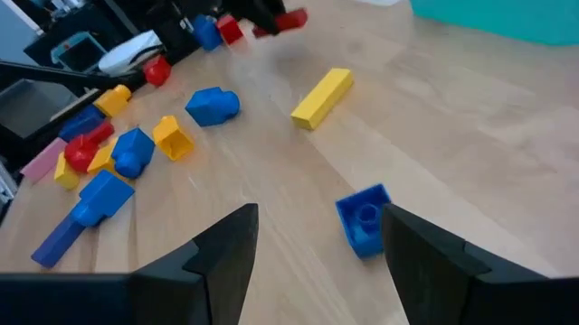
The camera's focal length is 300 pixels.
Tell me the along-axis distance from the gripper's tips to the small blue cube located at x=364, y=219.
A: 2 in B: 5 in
A
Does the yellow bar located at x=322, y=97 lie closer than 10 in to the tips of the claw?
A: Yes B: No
A
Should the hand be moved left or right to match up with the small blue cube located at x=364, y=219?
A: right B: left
A
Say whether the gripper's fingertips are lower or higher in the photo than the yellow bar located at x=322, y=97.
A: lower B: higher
A
